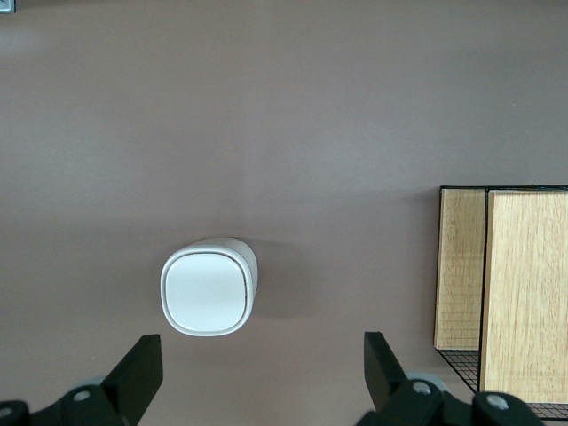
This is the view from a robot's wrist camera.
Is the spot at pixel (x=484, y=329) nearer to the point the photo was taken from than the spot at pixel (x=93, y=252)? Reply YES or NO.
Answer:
YES
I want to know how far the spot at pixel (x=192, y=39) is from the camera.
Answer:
59.2 cm
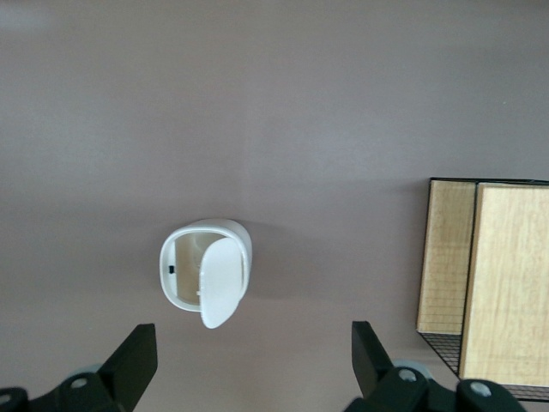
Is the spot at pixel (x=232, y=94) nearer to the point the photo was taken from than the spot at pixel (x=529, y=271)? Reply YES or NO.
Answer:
NO
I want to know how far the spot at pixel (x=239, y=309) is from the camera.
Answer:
63.9 cm
